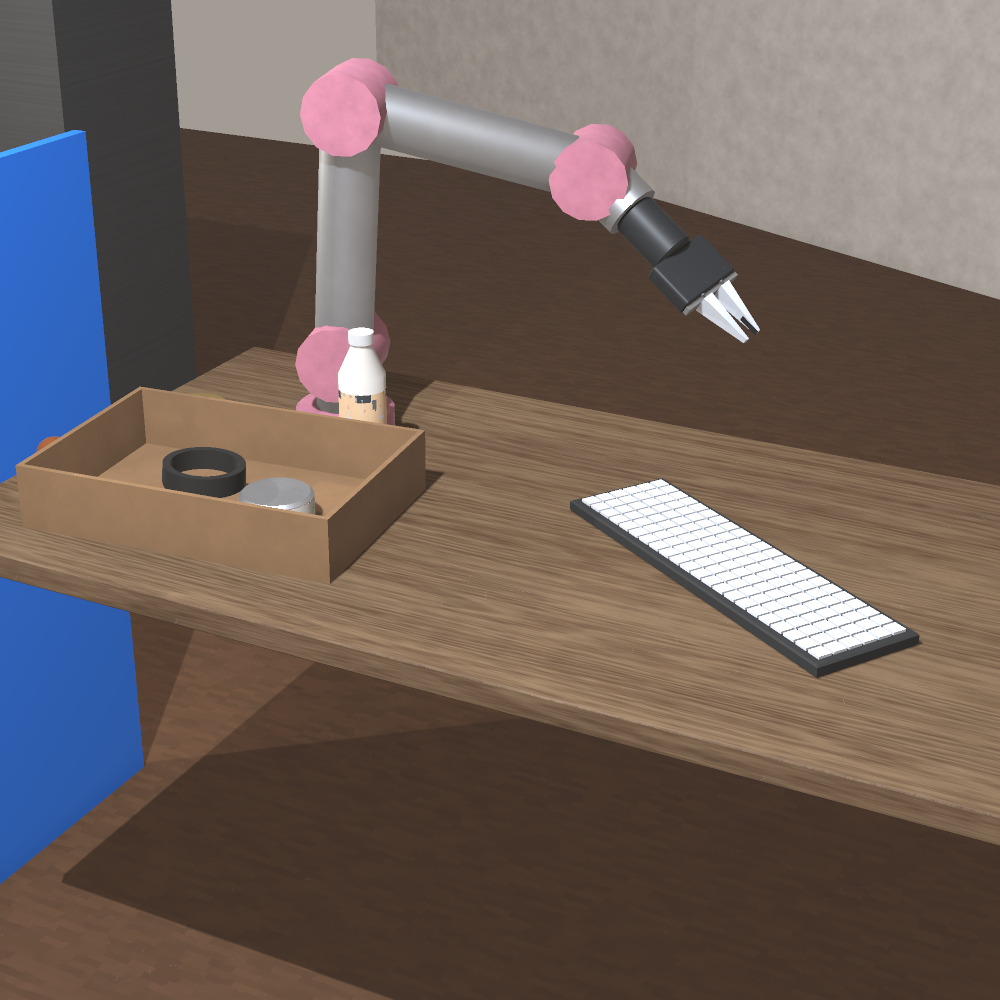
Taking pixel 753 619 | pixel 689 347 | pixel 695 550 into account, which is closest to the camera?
pixel 753 619

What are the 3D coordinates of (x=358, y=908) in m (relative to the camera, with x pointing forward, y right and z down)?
(2.606, -0.213, 0.614)

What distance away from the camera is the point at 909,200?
5457mm

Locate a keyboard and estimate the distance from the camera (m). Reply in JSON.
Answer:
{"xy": [746, 577], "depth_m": 1.807}

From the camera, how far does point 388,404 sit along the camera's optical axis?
219.3 centimetres

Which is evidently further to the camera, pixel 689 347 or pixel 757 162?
pixel 757 162

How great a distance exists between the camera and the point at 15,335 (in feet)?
8.011

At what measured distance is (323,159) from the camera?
2038mm

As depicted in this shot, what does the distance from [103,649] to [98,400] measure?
1.359 ft

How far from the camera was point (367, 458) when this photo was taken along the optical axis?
2048 millimetres

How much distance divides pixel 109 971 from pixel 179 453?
0.901m

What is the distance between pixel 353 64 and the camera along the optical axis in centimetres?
202.5

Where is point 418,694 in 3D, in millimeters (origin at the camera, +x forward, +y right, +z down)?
(3168, -149, 355)

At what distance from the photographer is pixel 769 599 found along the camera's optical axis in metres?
1.763

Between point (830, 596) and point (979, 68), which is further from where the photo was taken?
point (979, 68)

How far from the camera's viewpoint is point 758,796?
288.1 centimetres

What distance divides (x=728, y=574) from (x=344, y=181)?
25.85 inches

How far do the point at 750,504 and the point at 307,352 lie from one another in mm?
567
